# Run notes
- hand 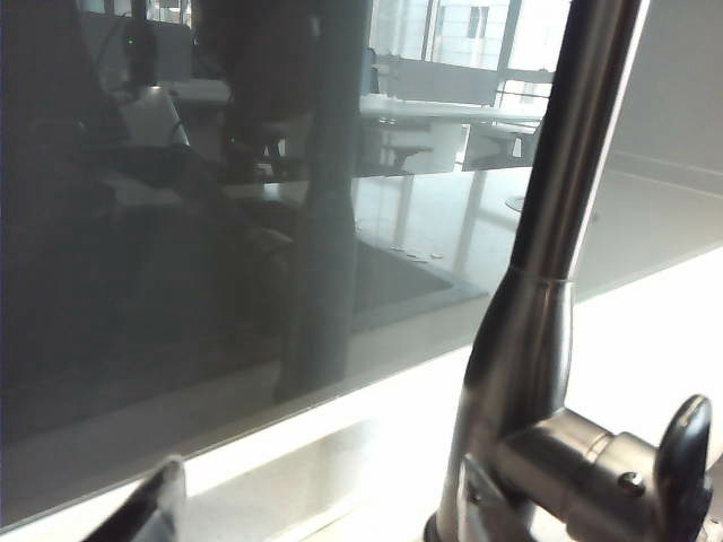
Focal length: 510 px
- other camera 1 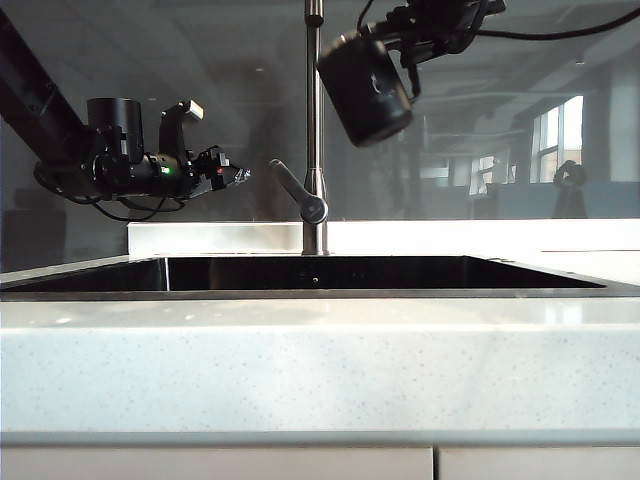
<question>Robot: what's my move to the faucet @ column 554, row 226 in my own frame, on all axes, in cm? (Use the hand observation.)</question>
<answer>7.2 right, 0.7 up, 9.9 forward</answer>
